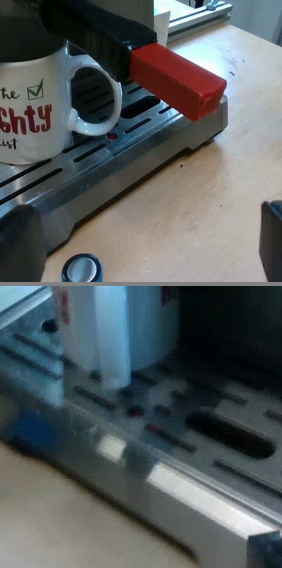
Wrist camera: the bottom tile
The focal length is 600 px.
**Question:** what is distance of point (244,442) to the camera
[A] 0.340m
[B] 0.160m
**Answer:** [A]

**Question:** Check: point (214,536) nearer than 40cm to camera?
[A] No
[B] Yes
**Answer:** [B]

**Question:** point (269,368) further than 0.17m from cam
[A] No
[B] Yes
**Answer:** [B]

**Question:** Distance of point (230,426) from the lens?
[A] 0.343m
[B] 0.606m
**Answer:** [A]

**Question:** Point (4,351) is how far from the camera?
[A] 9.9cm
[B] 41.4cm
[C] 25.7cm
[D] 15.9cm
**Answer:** [B]

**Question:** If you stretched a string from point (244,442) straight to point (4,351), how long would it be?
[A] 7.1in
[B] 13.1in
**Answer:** [A]

